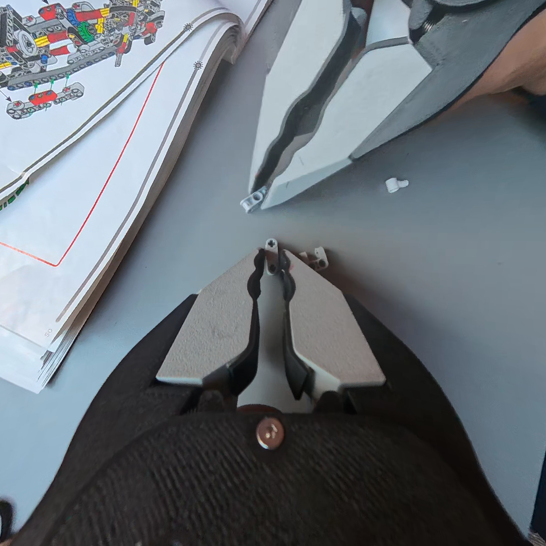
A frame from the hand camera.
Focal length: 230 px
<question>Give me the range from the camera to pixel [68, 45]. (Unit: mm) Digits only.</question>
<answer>149</answer>
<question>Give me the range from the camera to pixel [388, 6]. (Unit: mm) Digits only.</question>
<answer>92</answer>
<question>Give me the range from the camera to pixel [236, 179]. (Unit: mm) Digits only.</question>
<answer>162</answer>
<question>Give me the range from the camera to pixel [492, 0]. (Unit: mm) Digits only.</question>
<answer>73</answer>
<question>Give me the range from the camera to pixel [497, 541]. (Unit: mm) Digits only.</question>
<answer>38</answer>
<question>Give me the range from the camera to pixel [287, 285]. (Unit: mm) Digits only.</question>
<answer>110</answer>
